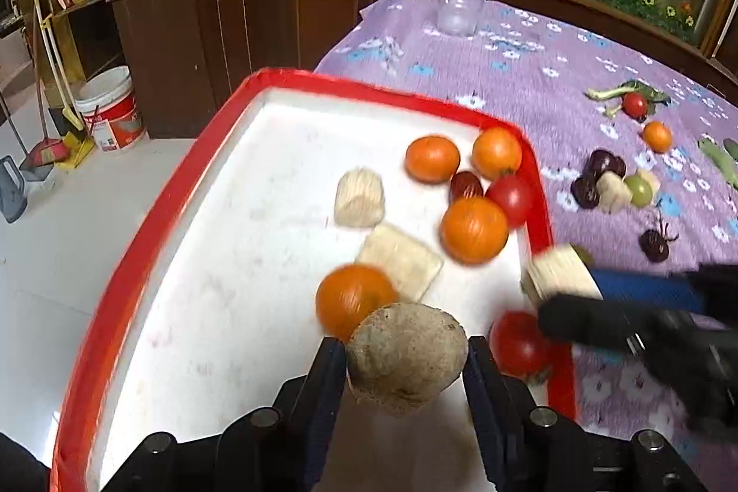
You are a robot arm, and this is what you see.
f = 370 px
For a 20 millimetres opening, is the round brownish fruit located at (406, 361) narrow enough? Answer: Nope
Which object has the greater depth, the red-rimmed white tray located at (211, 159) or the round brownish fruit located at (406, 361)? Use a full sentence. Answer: Ranking the red-rimmed white tray located at (211, 159) and the round brownish fruit located at (406, 361) by depth, the farther comes out as the red-rimmed white tray.
